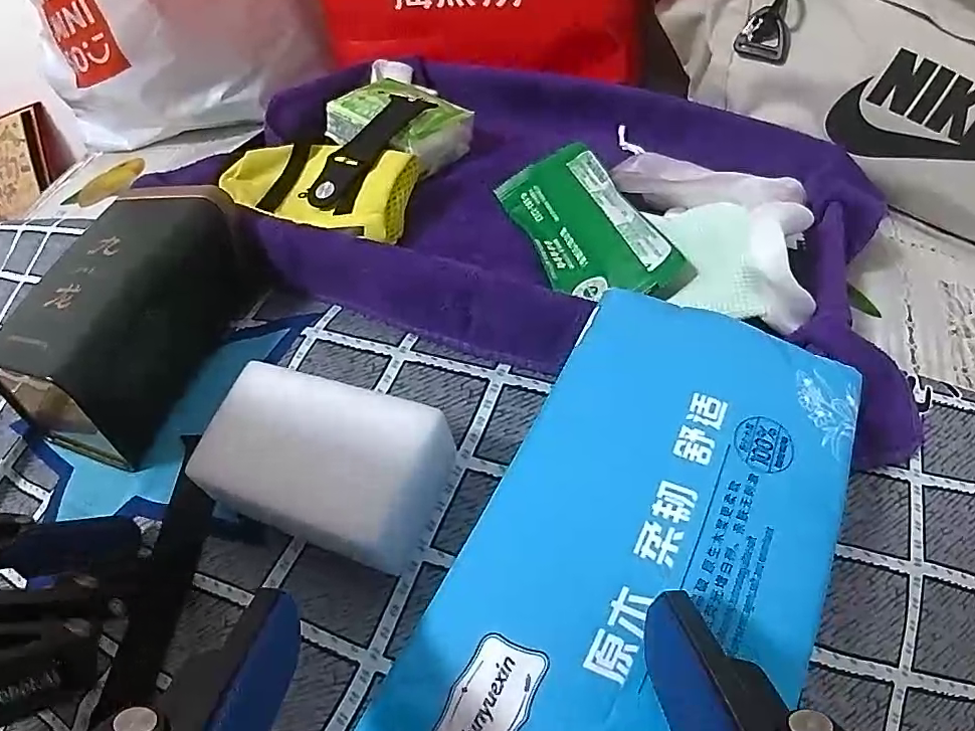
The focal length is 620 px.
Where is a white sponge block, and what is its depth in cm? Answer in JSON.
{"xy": [350, 470], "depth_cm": 18.7}
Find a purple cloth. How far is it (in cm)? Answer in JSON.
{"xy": [461, 280], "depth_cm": 22.6}
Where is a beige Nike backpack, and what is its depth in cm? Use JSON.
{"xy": [780, 39], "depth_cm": 26.9}
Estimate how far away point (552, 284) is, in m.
0.257
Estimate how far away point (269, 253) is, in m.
0.266
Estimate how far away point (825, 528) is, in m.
0.131
